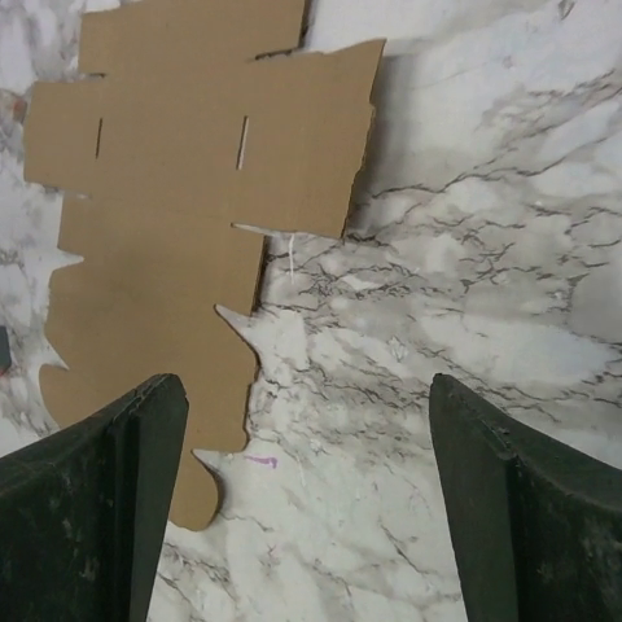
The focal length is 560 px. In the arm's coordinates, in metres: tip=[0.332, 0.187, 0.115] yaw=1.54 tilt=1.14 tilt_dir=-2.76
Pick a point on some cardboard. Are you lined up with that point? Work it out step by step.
Cardboard: at (205, 141)
Where the gripper would land if it went straight down: (477, 381)
Offset right in the image ≈ -0.170 m
Offset up in the image ≈ 0.146 m
Image right, in the arm's axes = (cos(yaw), sin(yaw)) = (cos(1.54), sin(1.54)) = (0.031, 1.000)
Image up, in the arm's axes = (-sin(yaw), cos(yaw)) = (-1.000, 0.031)
Move = offset right × image right + offset up × image up = -0.170 × (0.031, 1.000) + 0.146 × (-1.000, 0.031) = (-0.151, -0.165) m
New position = tip + move = (0.332, 0.187) + (-0.151, -0.165) = (0.181, 0.022) m
Length of the move = √((-0.151)² + (-0.165)²) = 0.224 m
Lined up (within 0.02 m)? 0.224 ≥ 0.02, so no
